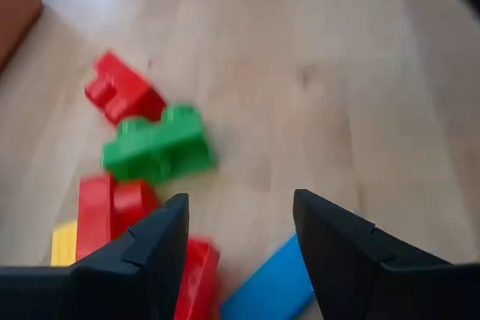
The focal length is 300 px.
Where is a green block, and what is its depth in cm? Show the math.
Pixel: (158, 151)
Endpoints: (102, 163), (204, 132)
Apparent span = sqrt((204 - 102)^2 + (163 - 132)^2) = 107 px
Actual span: about 6.2 cm
Distance from the camera = focal length * actual span / apparent span = 300 * 6.2 / 107 = 17.4 cm
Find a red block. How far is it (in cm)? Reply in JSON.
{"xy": [199, 285], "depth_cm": 11.9}
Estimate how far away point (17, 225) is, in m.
0.203
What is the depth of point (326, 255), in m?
0.079
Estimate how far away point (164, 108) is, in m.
0.206
